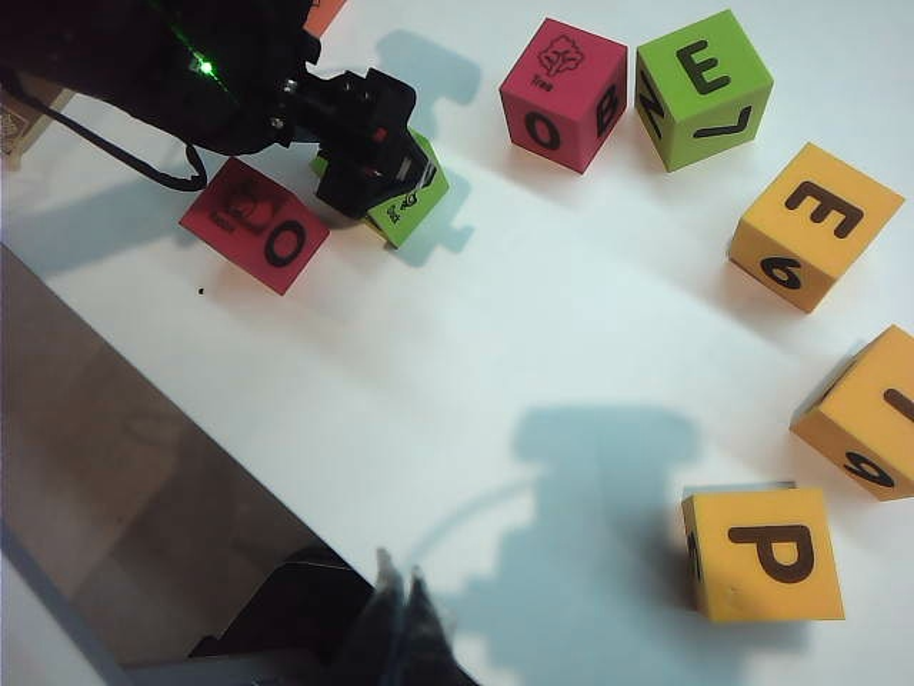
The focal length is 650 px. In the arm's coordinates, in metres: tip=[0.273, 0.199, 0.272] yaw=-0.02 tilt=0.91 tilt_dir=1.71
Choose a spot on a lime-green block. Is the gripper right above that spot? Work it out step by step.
Lime-green block: pixel (703, 79)
Where the gripper would land: (551, 583)
Error right in the picture ≈ 0.087 m
Error up in the picture ≈ 0.242 m
Picture right, in the arm's axes = (cos(yaw), sin(yaw)) = (cos(-0.02), sin(-0.02)) = (1.000, -0.020)
Picture up, in the arm's axes = (-sin(yaw), cos(yaw)) = (0.020, 1.000)
Move = error right × picture right + error up × picture up = 0.087 × (1.000, -0.020) + 0.242 × (0.020, 1.000) = (0.092, 0.240) m
Goal = tip + move = (0.273, 0.199) + (0.092, 0.240) = (0.365, 0.439) m
Length of the move = √(0.092² + 0.240²) = 0.257 m
Lined up (within 0.02 m)? 0.257 ≥ 0.02, so no
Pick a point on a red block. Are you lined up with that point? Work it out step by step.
Red block: pixel (563, 92)
Where the gripper would land: (551, 583)
Error right in the picture ≈ 0.017 m
Error up in the picture ≈ 0.243 m
Picture right, in the arm's axes = (cos(yaw), sin(yaw)) = (cos(-0.02), sin(-0.02)) = (1.000, -0.020)
Picture up, in the arm's axes = (-sin(yaw), cos(yaw)) = (0.020, 1.000)
Move = error right × picture right + error up × picture up = 0.017 × (1.000, -0.020) + 0.243 × (0.020, 1.000) = (0.022, 0.243) m
Goal = tip + move = (0.273, 0.199) + (0.022, 0.243) = (0.295, 0.442) m
Length of the move = √(0.022² + 0.243²) = 0.244 m
Lined up (within 0.02 m)? 0.244 ≥ 0.02, so no
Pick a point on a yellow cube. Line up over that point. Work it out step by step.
Yellow cube: pixel (820, 213)
Where the gripper would land: (551, 583)
Error right in the picture ≈ 0.130 m
Error up in the picture ≈ 0.162 m
Picture right, in the arm's axes = (cos(yaw), sin(yaw)) = (cos(-0.02), sin(-0.02)) = (1.000, -0.020)
Picture up, in the arm's axes = (-sin(yaw), cos(yaw)) = (0.020, 1.000)
Move = error right × picture right + error up × picture up = 0.130 × (1.000, -0.020) + 0.162 × (0.020, 1.000) = (0.133, 0.159) m
Goal = tip + move = (0.273, 0.199) + (0.133, 0.159) = (0.406, 0.358) m
Length of the move = √(0.133² + 0.159²) = 0.207 m
Lined up before moving (within 0.02 m)? 0.207 ≥ 0.02, so no
